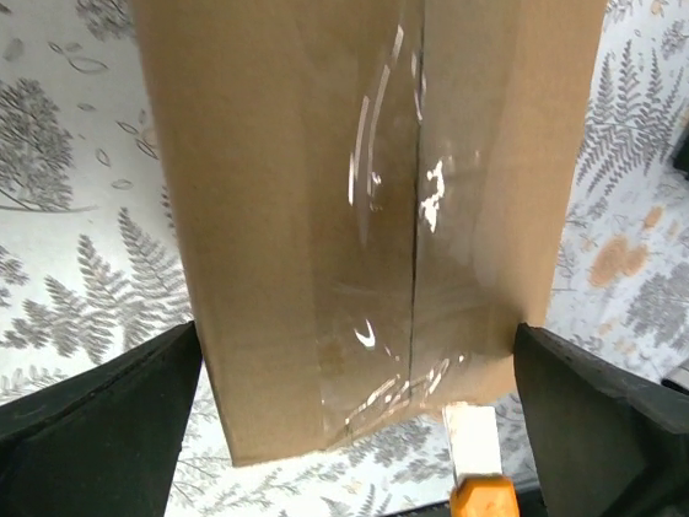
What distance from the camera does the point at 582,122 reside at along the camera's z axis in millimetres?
124

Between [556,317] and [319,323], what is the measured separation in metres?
0.336

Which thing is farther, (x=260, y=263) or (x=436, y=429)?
(x=436, y=429)

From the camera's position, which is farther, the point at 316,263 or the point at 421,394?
the point at 421,394

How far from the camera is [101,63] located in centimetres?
18.6

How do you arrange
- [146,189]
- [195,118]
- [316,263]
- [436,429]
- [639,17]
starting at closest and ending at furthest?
[195,118] < [316,263] < [146,189] < [639,17] < [436,429]

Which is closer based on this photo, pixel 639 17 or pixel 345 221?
pixel 345 221

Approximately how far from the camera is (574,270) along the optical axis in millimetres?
396

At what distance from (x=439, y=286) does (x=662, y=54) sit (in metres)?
0.315

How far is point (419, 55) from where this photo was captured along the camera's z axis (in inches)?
4.15

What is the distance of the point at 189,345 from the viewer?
131mm

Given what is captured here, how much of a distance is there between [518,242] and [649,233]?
14.47 inches

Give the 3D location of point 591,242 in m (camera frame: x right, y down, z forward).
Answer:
(0.188, -0.012, 0.392)

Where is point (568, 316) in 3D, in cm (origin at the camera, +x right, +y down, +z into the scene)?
(18.3, 4.7, 42.1)

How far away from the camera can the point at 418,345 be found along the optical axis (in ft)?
0.459

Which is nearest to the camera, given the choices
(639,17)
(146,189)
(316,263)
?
(316,263)

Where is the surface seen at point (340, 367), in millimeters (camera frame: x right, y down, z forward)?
(-1, 28, 137)

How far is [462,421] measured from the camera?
6.45 inches

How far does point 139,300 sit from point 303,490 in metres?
0.184

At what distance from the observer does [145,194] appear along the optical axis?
0.213m

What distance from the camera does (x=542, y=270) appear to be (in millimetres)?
141

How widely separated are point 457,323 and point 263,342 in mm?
51

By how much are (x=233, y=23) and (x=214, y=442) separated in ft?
0.797
